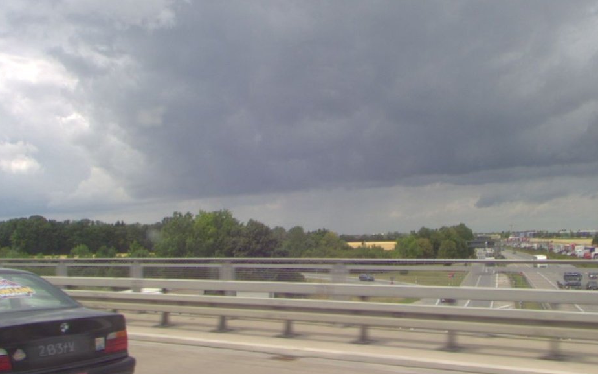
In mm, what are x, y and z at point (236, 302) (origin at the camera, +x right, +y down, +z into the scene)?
(-1005, 1774, 10079)

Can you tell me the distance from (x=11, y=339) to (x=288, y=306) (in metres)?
6.01

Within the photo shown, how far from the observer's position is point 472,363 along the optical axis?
7.60 metres

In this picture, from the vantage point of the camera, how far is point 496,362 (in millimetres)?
7635

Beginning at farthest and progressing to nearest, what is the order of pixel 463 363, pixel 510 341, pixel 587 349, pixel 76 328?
pixel 510 341 → pixel 587 349 → pixel 463 363 → pixel 76 328

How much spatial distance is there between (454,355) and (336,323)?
1.78m

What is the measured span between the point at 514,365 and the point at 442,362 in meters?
0.84

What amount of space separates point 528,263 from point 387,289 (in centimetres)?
202

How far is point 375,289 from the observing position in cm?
903

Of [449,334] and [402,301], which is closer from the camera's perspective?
[449,334]

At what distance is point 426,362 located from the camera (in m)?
7.78

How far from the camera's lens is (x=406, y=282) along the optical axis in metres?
9.90

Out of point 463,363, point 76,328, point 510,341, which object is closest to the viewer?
point 76,328

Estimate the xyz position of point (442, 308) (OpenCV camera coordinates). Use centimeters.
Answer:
(220, 178, 958)

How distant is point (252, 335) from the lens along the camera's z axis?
10015mm

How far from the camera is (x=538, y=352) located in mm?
8107

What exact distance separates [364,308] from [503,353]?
194cm

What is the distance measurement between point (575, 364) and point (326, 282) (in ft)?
14.4

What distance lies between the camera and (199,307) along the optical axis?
34.4ft

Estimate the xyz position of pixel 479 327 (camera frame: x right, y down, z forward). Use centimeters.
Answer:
(230, 172, 796)

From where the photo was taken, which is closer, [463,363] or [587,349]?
[463,363]

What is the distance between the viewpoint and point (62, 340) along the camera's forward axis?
3979mm

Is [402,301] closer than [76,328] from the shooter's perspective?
No
